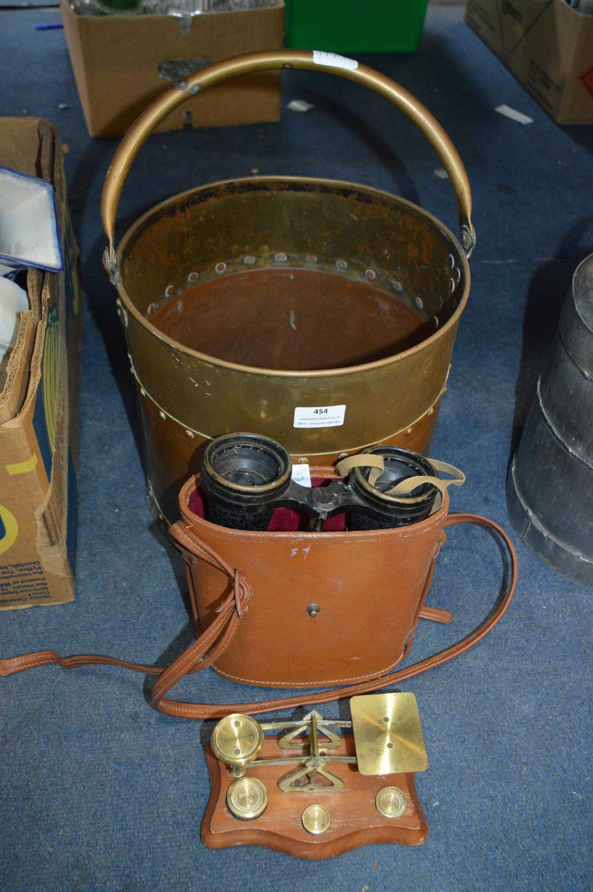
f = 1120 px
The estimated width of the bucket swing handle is 26 cm.
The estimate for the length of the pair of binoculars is 19 cm.
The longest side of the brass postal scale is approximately 19 cm.
